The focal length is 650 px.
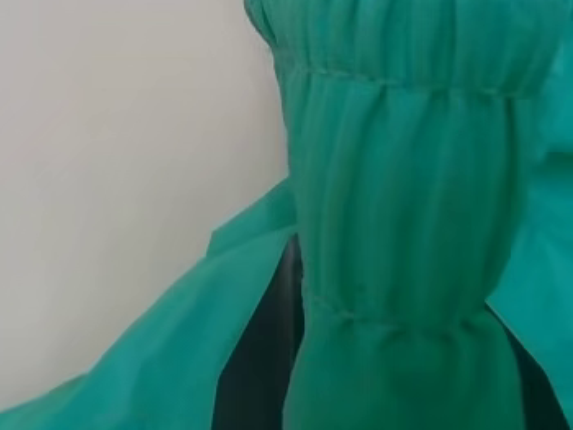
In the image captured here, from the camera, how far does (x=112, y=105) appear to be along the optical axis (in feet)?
0.78

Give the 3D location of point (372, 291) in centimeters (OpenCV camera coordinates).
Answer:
(0.8, 0.7, 6.1)

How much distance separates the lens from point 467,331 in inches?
2.38

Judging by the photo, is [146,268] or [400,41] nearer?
[400,41]

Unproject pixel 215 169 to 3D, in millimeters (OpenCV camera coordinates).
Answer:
(-23, -15, 214)

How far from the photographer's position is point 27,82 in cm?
25.3

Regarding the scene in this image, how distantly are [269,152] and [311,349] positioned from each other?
151 mm

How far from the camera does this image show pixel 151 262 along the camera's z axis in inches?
8.09

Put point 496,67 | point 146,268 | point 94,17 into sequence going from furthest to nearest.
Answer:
point 94,17 → point 146,268 → point 496,67

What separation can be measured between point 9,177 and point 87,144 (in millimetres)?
32

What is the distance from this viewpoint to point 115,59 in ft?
0.81

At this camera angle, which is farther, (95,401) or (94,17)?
(94,17)

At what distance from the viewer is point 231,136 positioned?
218 millimetres

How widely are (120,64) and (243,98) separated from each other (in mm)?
56

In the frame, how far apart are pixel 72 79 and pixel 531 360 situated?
0.733ft

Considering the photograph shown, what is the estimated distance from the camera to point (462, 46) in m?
0.05

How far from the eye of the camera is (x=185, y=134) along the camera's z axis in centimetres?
22.3

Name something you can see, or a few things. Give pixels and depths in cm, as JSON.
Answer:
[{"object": "gathered waistband", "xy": [410, 113], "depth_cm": 5.5}]
